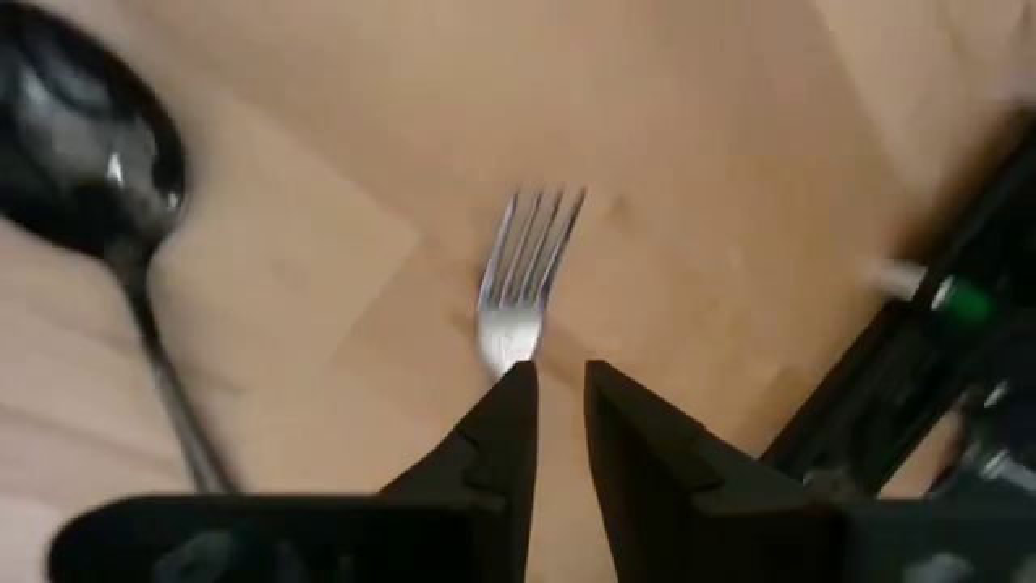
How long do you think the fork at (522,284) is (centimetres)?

I make the fork at (522,284) about 6.6 cm.

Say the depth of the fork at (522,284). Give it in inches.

Depth: 7.2 in.

